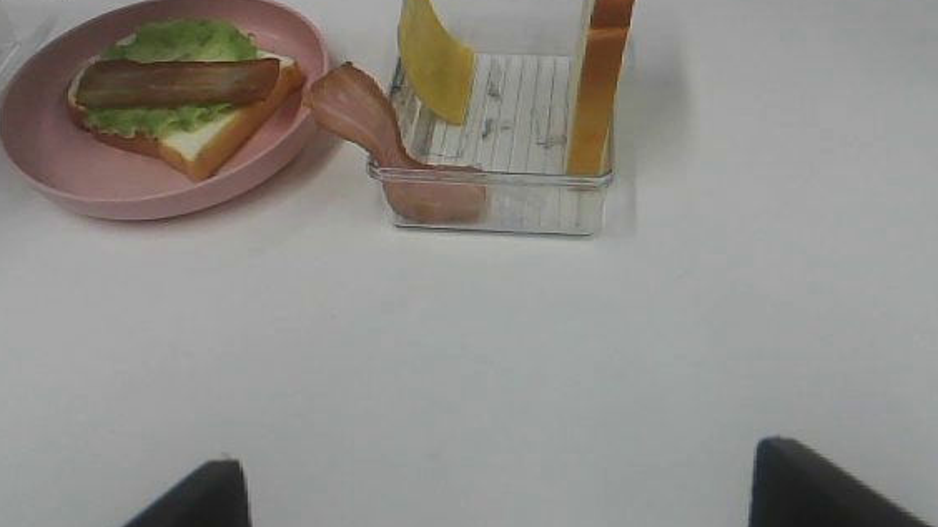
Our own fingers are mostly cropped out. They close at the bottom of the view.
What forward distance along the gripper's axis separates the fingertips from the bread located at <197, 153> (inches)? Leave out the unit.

15.4

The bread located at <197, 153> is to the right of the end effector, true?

no

